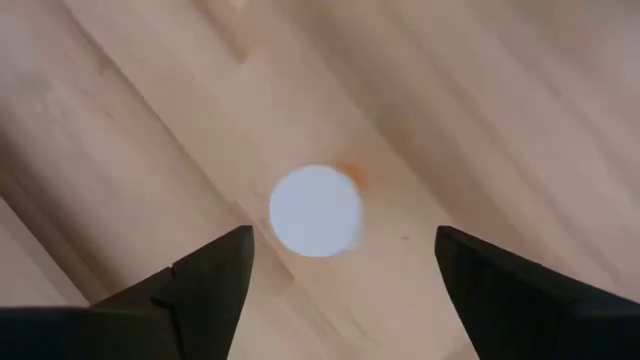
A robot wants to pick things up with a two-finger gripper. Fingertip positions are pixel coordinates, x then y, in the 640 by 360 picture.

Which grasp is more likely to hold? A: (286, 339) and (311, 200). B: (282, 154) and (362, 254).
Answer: B

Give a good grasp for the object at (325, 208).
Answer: [[280, 160], [369, 243]]

